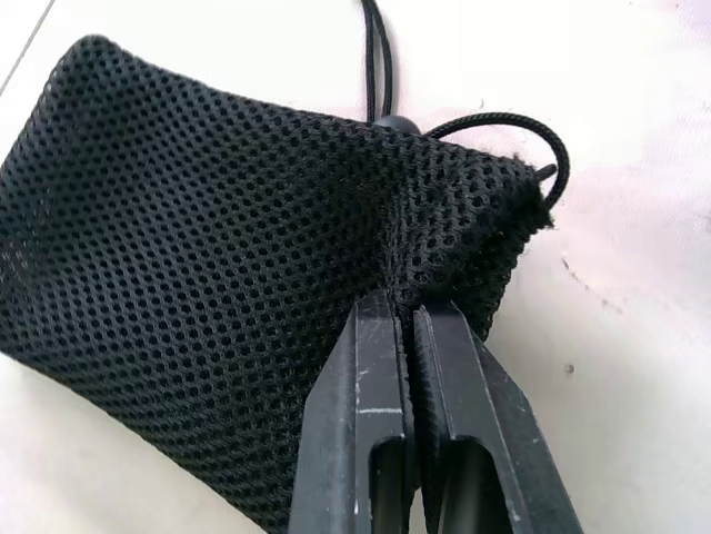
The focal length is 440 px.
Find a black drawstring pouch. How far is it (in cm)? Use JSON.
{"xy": [222, 267], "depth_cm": 10.2}
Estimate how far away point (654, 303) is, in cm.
10.3
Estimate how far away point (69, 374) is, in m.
0.11
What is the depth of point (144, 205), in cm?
11.1
